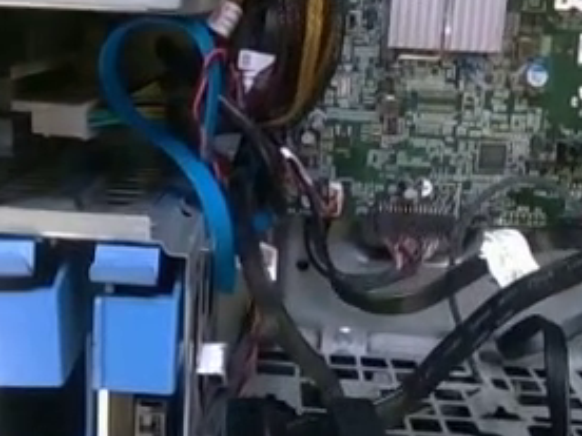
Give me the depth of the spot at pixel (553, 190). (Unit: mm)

The camera is 343 mm from the spot at pixel (553, 190).

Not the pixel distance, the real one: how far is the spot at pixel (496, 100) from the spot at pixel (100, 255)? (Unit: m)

Approximately 0.190 m.

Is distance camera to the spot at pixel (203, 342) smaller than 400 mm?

Yep

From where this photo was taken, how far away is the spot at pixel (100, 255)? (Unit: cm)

It's roughly 20.5 cm from the lens.

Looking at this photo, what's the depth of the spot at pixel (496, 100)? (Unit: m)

Estimated at 0.333 m.

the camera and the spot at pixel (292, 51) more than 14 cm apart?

Yep

